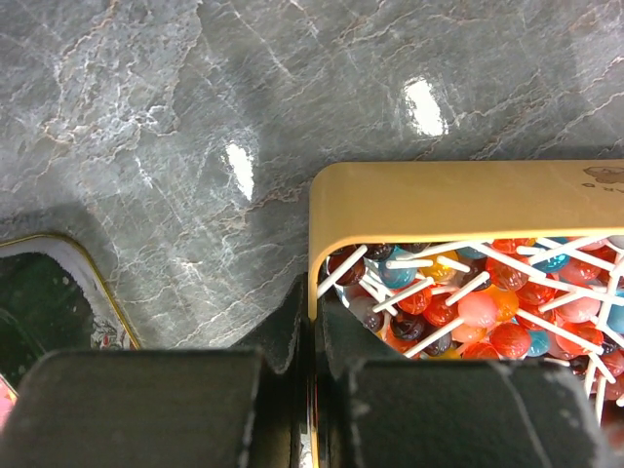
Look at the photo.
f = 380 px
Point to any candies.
x=468, y=301
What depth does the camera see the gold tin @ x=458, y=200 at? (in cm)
11.4 cm.
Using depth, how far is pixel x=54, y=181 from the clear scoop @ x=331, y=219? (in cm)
There isn't a clear scoop in this view.
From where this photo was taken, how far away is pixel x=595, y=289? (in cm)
14.8 cm.
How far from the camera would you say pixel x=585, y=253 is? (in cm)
14.7 cm.
